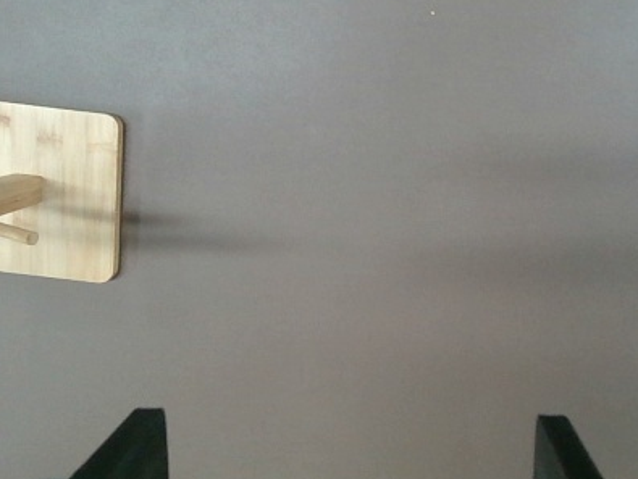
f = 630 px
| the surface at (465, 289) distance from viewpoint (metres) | 0.60 |
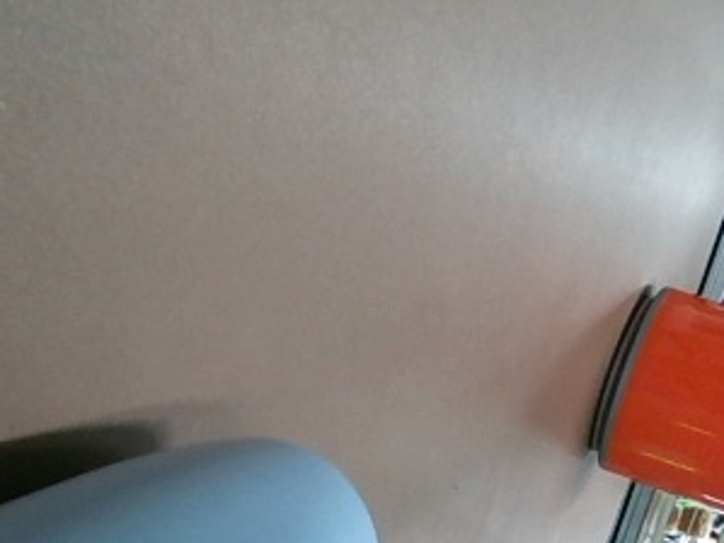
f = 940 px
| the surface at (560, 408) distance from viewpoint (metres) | 0.65 |
